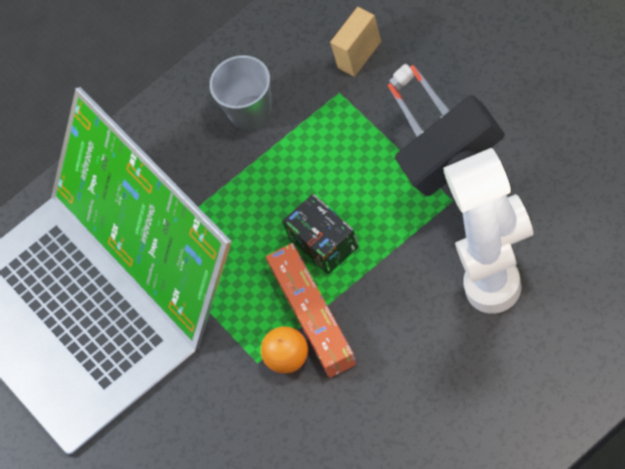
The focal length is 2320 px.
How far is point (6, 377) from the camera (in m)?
3.322
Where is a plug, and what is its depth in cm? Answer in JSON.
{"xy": [402, 76], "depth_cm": 329.9}
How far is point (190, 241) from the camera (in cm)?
321.3
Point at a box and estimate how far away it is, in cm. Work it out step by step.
Location: (311, 310)
Edge pixels: (297, 318), (324, 303)
Span in the image = sqrt((324 - 297)**2 + (318 - 303)**2) = 31 px
True span ~ 4.4 cm
Depth = focal length * true span / span in the image = 2320 * 4.4 / 31 = 329.3 cm
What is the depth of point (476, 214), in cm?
295.6
